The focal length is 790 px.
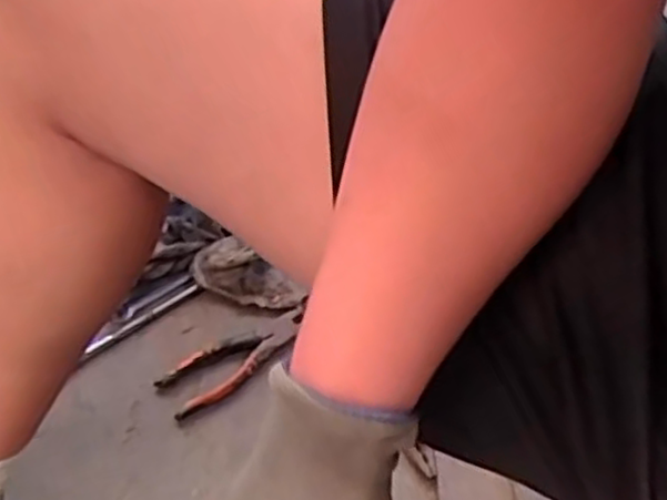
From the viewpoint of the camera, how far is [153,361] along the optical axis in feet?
2.71

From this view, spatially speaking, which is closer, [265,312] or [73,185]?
[73,185]

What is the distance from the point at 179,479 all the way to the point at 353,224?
51.4cm

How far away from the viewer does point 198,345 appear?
83.9cm

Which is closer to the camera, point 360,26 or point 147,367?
point 360,26

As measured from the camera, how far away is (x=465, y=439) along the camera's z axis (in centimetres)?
43.6

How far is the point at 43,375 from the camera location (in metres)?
0.53

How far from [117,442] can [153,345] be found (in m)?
0.11

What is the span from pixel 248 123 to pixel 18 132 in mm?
131

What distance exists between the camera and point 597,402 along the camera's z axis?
1.164 ft

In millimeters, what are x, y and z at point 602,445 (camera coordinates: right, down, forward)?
(114, 83, 352)

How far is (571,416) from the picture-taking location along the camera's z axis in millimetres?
358

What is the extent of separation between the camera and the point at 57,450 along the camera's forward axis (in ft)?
2.50

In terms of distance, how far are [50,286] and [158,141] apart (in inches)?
4.98

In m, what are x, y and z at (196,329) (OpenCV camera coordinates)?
(-0.149, 0.087, 0.857)

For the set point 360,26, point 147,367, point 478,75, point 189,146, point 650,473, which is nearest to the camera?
point 478,75

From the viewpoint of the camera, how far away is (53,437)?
768 mm

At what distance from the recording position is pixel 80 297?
493 mm

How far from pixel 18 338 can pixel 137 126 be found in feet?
0.58

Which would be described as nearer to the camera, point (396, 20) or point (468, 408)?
point (396, 20)

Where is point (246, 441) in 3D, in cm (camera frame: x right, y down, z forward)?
(-8.7, 19.1, 79.0)

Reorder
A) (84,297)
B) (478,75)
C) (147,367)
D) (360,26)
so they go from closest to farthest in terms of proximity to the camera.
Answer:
1. (478,75)
2. (360,26)
3. (84,297)
4. (147,367)

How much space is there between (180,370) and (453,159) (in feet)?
1.86
